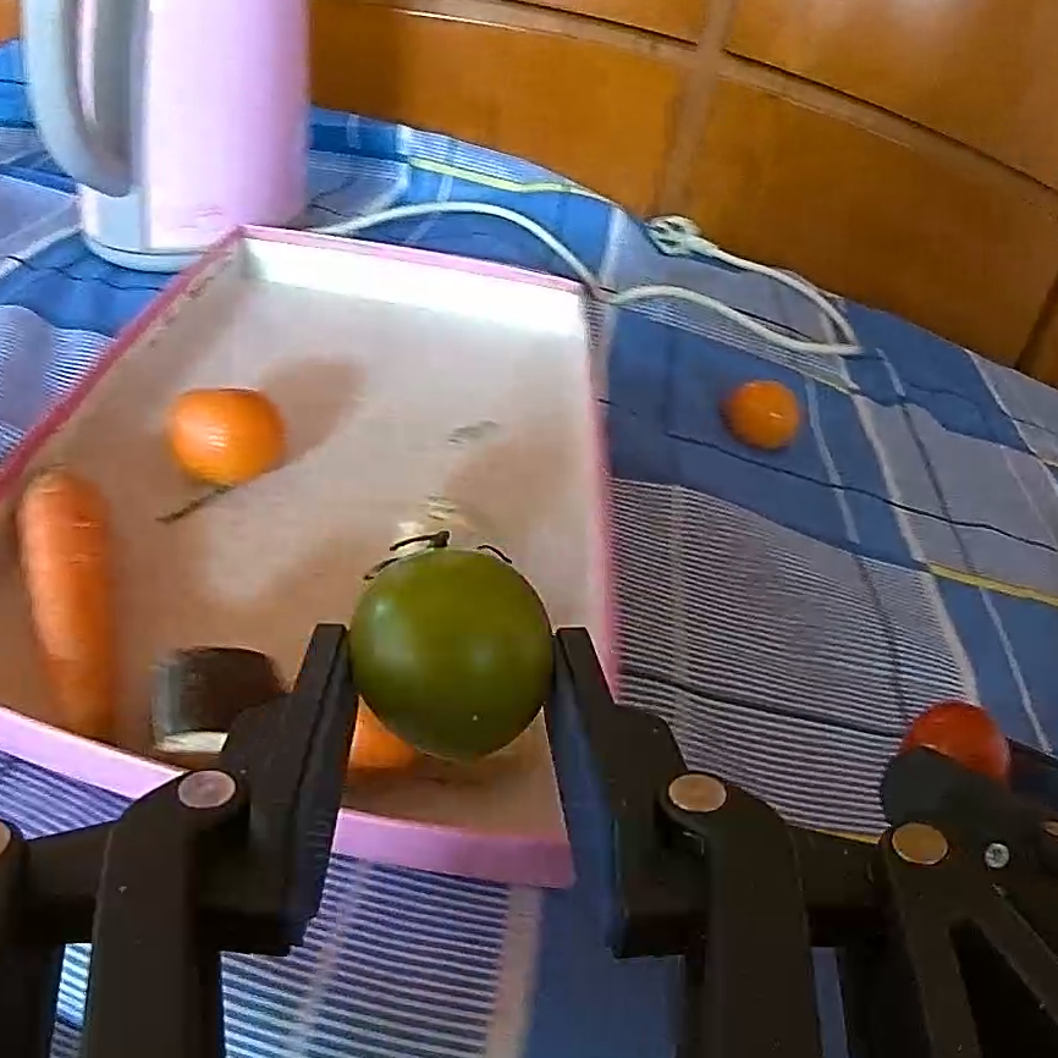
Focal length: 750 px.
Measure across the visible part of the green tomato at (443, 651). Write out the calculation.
Actual size ≈ 3.2 cm
Edge pixels: (380, 723), (517, 569)
Size in the image = √((517 - 380)² + (723 - 569)²) = 206 px
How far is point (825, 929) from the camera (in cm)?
6.2
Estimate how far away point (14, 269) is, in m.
0.381
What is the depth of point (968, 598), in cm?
28.6
